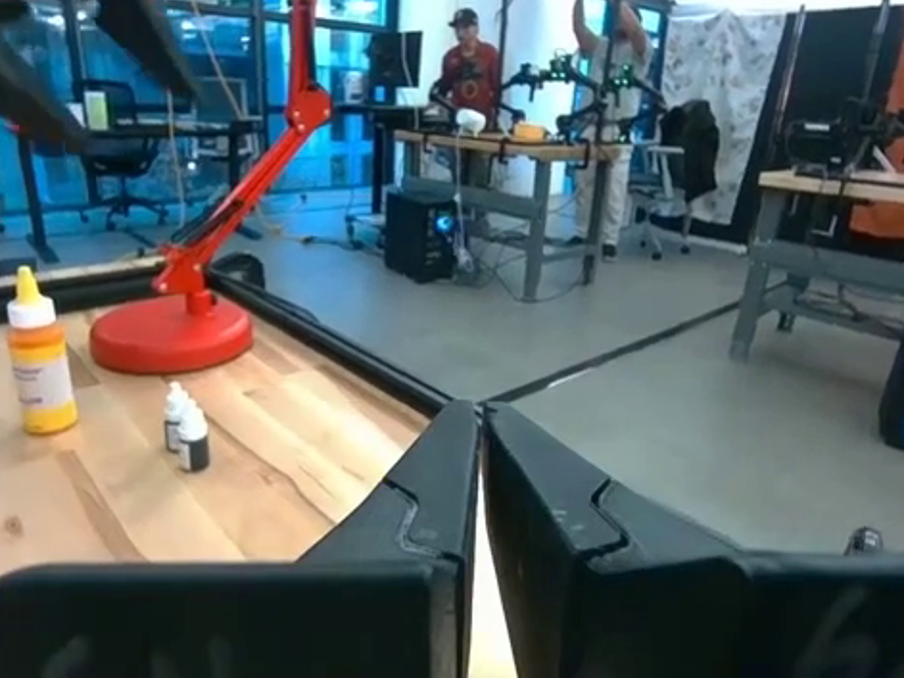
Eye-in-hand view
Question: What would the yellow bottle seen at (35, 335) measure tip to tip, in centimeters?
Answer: Estimated 11.9 centimeters.

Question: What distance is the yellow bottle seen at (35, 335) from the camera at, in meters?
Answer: Close to 0.428 meters.

